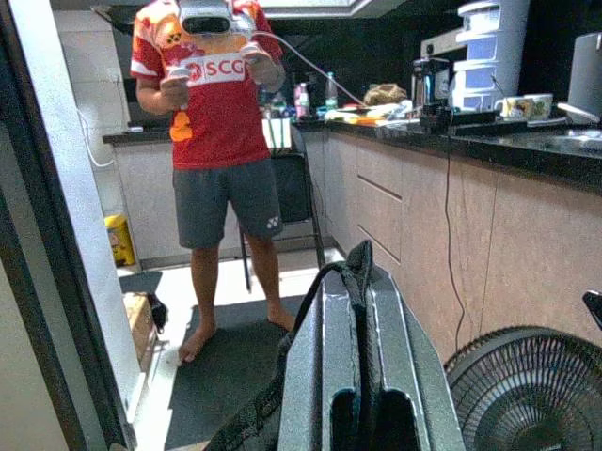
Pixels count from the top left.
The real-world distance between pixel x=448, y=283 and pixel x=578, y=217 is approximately 477 mm.
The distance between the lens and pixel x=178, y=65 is 1138 mm.
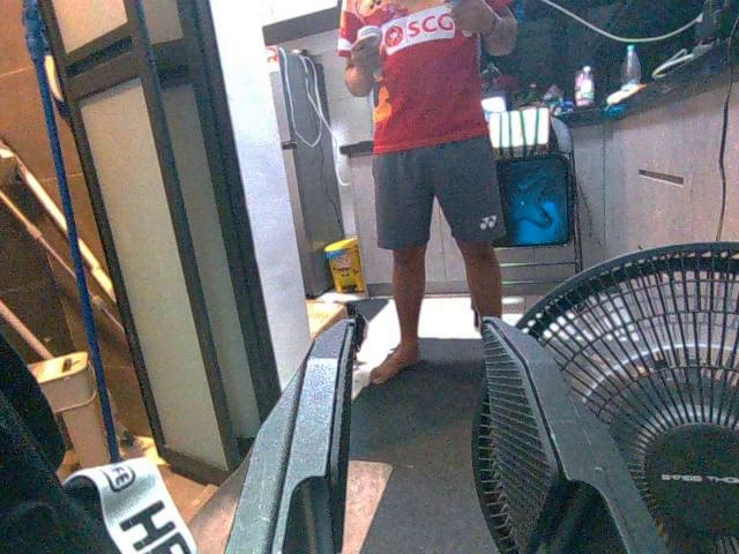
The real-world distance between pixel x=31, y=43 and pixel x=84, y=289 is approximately 556 mm.
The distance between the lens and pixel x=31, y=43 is 1036 mm.
